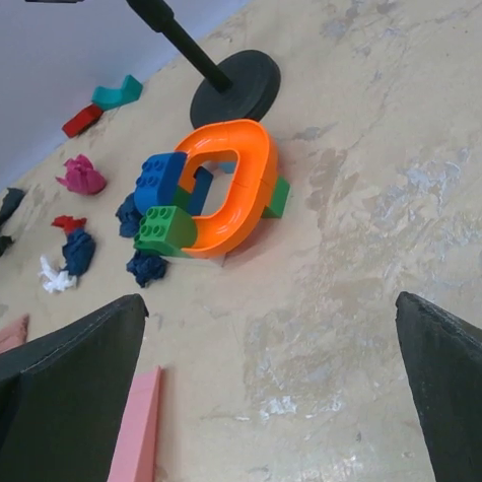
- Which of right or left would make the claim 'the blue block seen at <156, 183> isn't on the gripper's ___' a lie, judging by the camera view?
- Left.
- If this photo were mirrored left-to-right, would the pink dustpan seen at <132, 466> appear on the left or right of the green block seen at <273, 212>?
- Right.
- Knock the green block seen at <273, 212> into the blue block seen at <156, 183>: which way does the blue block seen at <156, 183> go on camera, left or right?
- Left.
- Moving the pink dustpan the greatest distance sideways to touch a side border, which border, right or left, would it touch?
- Right.
